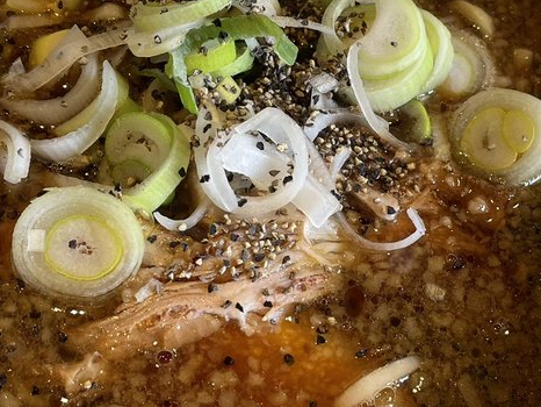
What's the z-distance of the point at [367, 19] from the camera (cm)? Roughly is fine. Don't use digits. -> Twenty-three centimetres
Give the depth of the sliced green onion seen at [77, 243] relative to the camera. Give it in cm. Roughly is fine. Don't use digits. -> Twenty-one centimetres
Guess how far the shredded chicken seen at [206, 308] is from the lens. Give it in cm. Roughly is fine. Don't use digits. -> Twenty-one centimetres
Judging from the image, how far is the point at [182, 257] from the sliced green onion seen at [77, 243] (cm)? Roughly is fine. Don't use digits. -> Two centimetres
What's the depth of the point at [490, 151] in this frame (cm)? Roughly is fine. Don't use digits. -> Twenty-three centimetres
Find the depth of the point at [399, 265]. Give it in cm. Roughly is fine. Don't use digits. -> Twenty-two centimetres
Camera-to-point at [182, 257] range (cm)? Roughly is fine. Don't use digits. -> Twenty-one centimetres
